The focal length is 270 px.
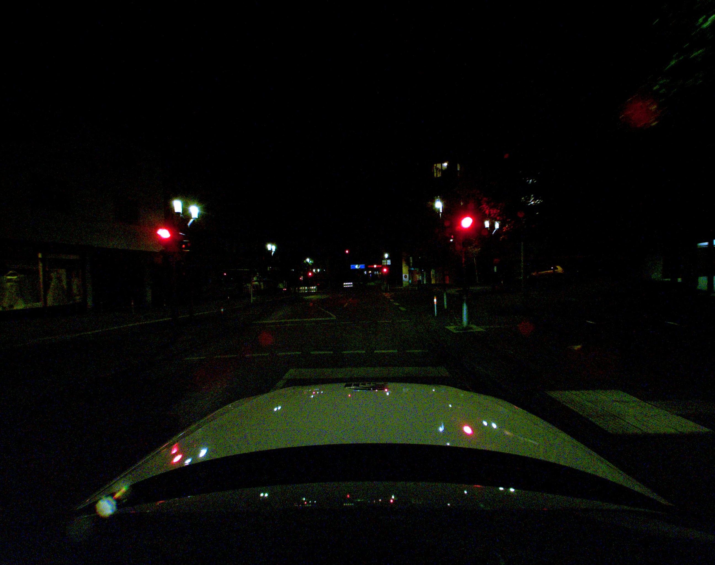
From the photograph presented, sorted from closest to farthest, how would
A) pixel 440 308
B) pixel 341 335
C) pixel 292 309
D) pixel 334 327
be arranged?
pixel 341 335, pixel 334 327, pixel 440 308, pixel 292 309

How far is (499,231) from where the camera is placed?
582 cm

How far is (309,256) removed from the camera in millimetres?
39570

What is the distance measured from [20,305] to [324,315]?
13417 mm

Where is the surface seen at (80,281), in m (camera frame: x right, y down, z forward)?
(-14.36, 0.01, 13.64)

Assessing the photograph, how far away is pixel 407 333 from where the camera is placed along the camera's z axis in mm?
7695

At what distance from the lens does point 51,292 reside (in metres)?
13.1

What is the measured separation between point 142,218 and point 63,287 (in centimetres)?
532

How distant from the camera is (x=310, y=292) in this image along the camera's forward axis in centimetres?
4266

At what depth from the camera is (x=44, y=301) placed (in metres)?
13.3

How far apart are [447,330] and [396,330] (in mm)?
1454

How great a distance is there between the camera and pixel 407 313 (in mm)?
11951

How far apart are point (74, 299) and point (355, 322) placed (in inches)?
594

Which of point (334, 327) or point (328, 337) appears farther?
point (334, 327)

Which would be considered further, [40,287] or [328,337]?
[40,287]

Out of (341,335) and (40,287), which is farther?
(40,287)

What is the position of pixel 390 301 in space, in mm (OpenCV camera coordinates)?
(1946, 1440, 18814)

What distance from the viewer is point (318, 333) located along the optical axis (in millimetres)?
7970

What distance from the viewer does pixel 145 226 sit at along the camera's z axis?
16629mm

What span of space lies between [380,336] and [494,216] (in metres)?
4.02

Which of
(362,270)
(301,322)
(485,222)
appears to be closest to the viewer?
(485,222)

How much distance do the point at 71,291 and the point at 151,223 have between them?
5453 millimetres

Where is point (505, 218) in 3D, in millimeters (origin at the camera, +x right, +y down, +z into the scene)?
(3001, -1300, 5626)
